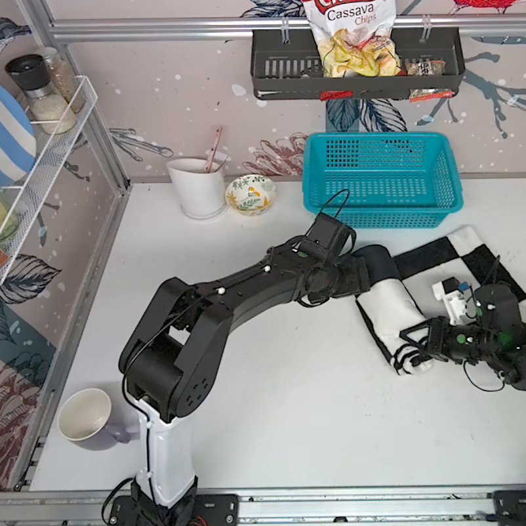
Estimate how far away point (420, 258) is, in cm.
104.8
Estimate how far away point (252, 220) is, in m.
1.133
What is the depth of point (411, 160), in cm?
123.3
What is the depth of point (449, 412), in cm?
86.0
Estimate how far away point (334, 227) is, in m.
0.763
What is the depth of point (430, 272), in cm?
104.0
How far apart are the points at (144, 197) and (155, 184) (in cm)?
5.2
